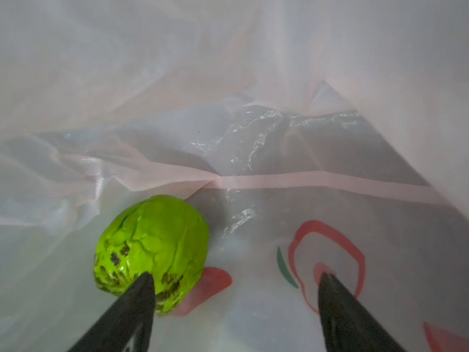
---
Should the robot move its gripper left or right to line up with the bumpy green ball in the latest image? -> left
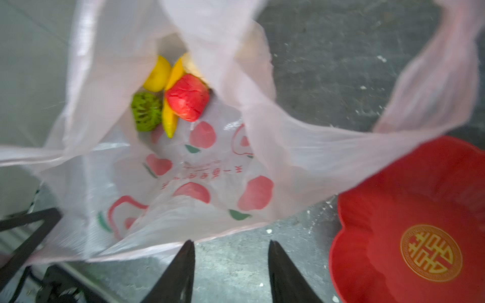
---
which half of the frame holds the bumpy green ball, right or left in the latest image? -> left
